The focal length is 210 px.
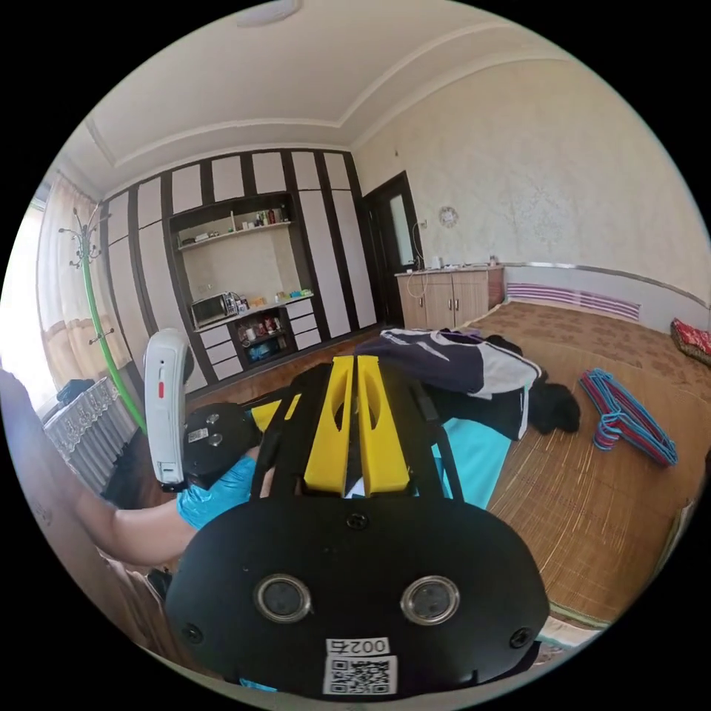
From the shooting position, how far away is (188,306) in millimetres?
2639

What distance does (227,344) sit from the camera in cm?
293.8

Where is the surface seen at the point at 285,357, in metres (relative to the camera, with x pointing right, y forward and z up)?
(-1.234, 3.379, 0.001)

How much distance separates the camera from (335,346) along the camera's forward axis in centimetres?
371.9

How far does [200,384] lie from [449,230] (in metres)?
4.42

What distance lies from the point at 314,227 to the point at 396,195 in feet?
4.91

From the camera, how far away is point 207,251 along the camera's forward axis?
2724 millimetres

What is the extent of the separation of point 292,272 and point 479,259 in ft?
10.09

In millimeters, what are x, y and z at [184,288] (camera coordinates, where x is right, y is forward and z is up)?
(-2851, 2578, 1129)

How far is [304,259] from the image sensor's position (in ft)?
10.66

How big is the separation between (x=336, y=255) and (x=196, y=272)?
250.4cm

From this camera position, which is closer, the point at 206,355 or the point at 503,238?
the point at 503,238

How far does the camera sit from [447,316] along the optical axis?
240.1 centimetres

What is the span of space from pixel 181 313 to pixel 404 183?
13.418 feet

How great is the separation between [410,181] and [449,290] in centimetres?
193.0

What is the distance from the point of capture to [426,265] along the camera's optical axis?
9.613ft

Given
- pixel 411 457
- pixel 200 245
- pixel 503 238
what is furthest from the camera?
pixel 200 245

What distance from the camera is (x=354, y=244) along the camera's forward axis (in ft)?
11.63

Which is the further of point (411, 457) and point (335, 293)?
point (335, 293)

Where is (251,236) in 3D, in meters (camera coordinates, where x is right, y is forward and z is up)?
(-1.900, 3.029, 2.140)

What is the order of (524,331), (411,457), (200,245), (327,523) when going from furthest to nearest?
(200,245), (524,331), (411,457), (327,523)

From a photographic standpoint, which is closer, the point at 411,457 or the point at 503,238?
the point at 411,457

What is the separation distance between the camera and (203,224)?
2548 mm
